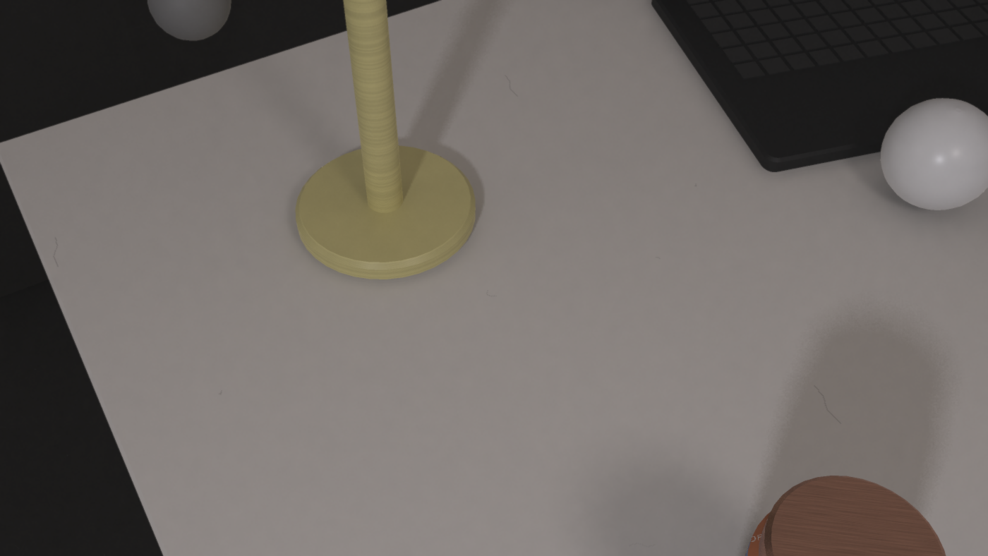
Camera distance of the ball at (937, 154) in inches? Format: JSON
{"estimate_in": 23.3}

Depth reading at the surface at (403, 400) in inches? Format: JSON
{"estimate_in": 21.2}

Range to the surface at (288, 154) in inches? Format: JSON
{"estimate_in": 26.4}

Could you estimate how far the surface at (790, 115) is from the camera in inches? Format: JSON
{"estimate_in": 26.7}

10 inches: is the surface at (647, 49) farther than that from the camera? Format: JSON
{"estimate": true}

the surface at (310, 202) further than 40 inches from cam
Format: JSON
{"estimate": false}

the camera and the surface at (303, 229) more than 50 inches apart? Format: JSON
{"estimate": false}

